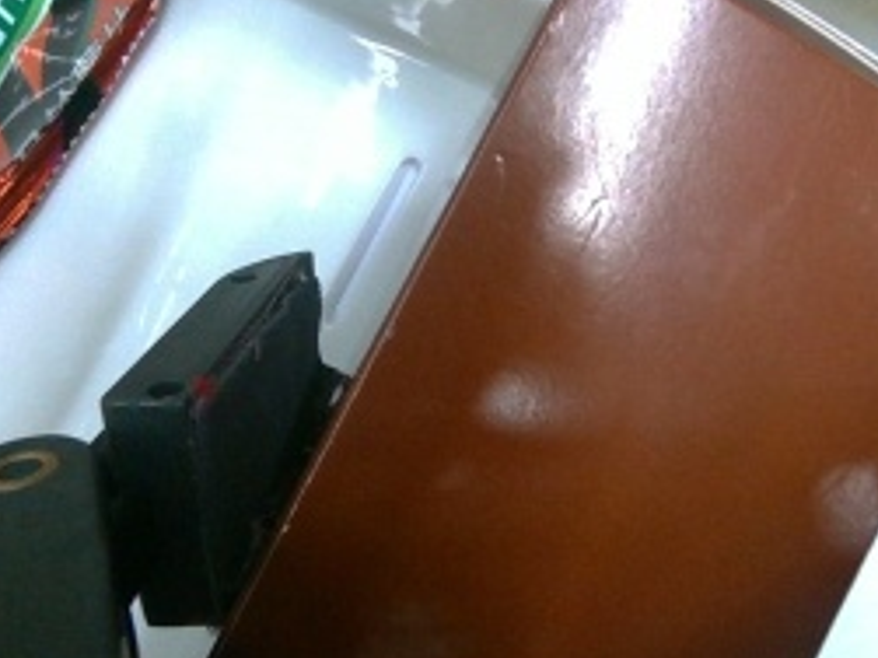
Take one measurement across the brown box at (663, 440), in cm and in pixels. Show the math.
Actual span ≈ 5.0 cm
Endpoints: (399, 302), (870, 548)
Apparent span = √((870 − 399)² + (548 − 302)²) = 531 px
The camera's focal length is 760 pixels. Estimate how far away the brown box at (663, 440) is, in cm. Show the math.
Depth = focal length × actual span ÷ apparent span = 760 × 5.0 ÷ 531 = 7.2 cm
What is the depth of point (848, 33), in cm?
15.4
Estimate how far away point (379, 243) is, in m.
0.146
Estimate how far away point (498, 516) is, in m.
0.067
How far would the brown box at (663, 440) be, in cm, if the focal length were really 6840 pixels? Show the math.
Depth = focal length × actual span ÷ apparent span = 6840 × 5.0 ÷ 531 = 64.4 cm
